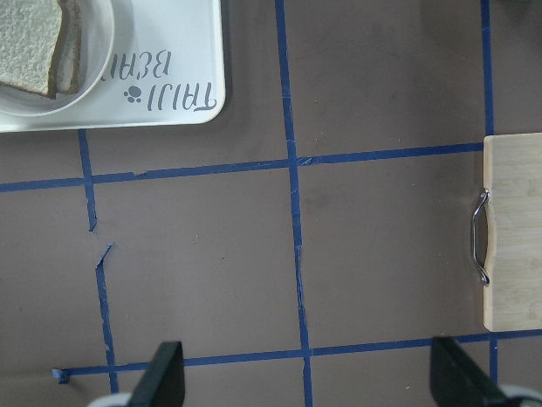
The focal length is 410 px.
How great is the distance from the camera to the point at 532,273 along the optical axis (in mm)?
478

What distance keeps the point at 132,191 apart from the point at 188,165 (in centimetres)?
7.3

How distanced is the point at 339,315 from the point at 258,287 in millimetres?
105

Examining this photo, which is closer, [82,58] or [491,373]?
[82,58]

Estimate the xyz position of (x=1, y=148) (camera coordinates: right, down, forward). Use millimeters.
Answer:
(-319, -65, 480)

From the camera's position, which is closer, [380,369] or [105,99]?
[105,99]

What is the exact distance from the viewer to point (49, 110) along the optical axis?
46.7 cm

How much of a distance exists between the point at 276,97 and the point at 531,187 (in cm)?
31.4

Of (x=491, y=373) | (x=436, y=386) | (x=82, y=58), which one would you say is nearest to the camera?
(x=436, y=386)

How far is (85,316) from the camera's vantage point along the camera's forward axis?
49.6 centimetres

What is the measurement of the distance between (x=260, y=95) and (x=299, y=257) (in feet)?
0.65

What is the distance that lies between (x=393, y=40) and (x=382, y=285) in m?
0.29

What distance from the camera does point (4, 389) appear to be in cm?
51.1

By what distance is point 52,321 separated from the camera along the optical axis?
497 millimetres

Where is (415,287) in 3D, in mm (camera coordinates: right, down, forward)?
(176, 103, 496)

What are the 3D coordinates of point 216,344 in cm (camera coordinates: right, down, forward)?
(-6.7, 17.5, 50.5)

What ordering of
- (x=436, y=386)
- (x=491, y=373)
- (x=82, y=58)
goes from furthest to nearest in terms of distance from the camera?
(x=491, y=373)
(x=82, y=58)
(x=436, y=386)

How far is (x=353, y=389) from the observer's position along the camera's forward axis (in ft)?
1.68

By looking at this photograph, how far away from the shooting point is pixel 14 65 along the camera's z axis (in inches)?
17.17

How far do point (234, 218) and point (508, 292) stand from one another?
339 mm

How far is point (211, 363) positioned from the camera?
509 millimetres

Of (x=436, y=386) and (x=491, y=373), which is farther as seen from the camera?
(x=491, y=373)

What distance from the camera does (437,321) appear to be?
0.50m
